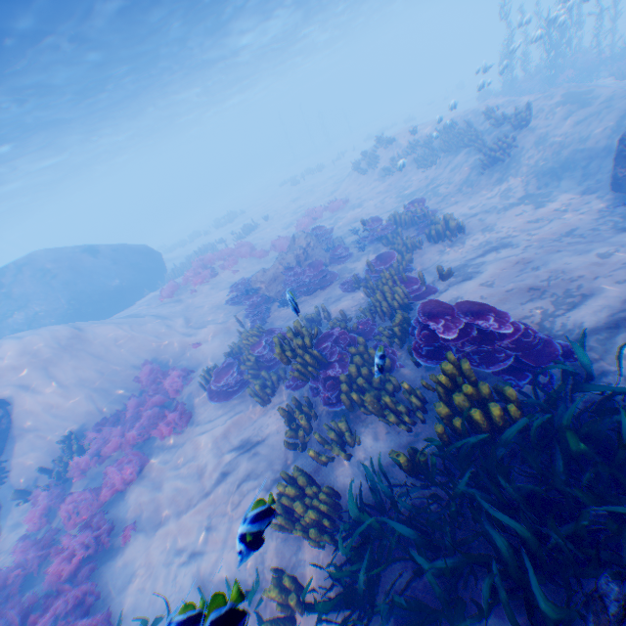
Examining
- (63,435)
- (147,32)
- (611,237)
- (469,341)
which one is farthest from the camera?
(147,32)

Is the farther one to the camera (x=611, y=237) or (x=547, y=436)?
(x=611, y=237)

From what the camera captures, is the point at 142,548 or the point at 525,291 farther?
the point at 142,548

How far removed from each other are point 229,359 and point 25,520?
7.10m

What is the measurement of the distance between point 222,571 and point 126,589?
2387 millimetres

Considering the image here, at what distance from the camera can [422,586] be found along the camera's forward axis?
394cm

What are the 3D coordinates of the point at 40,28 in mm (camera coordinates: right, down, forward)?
(-10464, -10915, 12023)

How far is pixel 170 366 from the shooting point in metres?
13.4

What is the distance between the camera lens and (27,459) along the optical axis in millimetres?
10711

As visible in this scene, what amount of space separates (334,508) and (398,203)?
627 inches

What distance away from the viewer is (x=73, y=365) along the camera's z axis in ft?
39.7

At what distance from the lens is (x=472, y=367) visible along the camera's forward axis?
5785 mm

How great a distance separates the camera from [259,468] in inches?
288

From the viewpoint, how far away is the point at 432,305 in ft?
19.3

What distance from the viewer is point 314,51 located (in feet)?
152

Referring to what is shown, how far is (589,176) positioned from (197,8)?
20.3m

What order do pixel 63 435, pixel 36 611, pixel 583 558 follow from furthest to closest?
pixel 63 435, pixel 36 611, pixel 583 558

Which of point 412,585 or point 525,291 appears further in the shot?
point 525,291

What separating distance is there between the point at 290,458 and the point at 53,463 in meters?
9.33

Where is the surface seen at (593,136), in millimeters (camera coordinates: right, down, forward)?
(10079, -6350, 11258)

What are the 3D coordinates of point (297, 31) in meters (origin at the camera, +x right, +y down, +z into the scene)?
(-1.52, -28.17, 31.36)

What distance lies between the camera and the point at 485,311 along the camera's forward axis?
17.7 feet

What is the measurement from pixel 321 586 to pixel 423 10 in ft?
310
